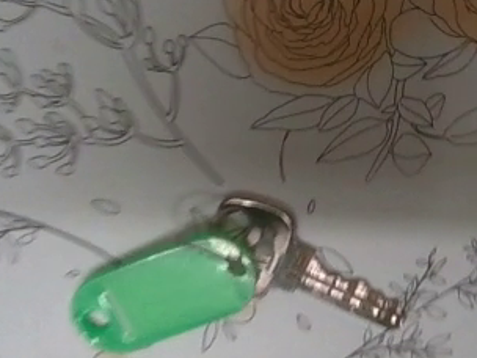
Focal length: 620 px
(1) Quick check: width of the green tag located at column 170, row 289?
Solution: 2.2 cm
(2) Please, the length of the green tag located at column 170, row 289?
Solution: 4.9 cm
(3) If I drew a straight line from the silver key located at column 292, row 266 to the green tag located at column 170, row 289, how long would it be?
Solution: 3.0 cm
